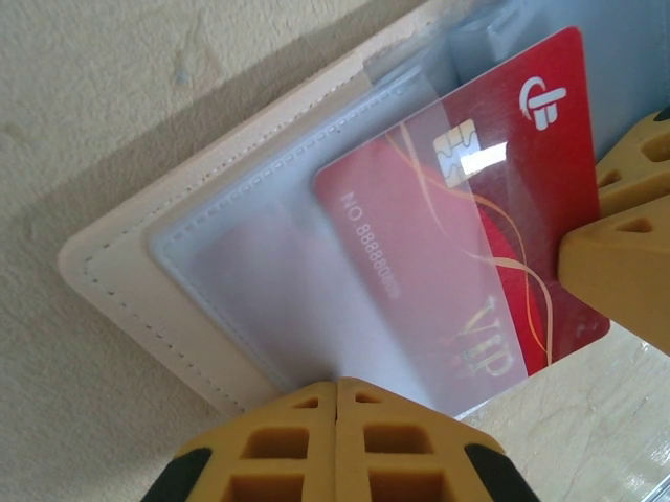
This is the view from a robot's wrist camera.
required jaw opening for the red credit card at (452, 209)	5.3 cm
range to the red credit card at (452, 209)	8.1 cm
